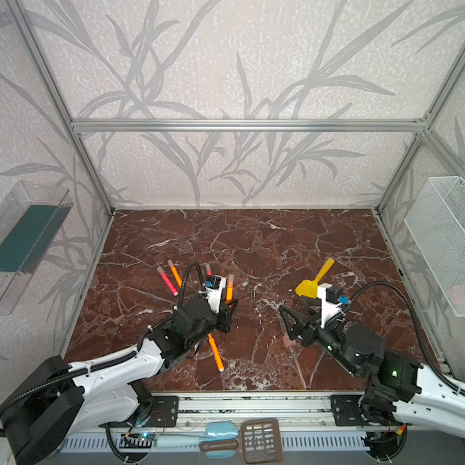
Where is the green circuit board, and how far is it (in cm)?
(144, 440), 72.1 cm
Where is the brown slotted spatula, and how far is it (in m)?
(260, 441), 0.715 m
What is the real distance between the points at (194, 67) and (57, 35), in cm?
37.3
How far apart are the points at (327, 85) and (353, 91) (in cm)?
9.0
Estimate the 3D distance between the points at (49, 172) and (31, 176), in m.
0.083
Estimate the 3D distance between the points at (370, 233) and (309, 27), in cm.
76.8
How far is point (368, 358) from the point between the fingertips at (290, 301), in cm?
21.7
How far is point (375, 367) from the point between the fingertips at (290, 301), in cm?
23.0
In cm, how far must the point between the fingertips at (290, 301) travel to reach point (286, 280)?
31.0
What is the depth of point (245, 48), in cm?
81.3
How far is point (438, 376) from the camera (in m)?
0.527
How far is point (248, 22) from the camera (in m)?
0.765
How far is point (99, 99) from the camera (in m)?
0.917
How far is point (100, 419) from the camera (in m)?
0.556
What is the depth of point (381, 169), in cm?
114.2
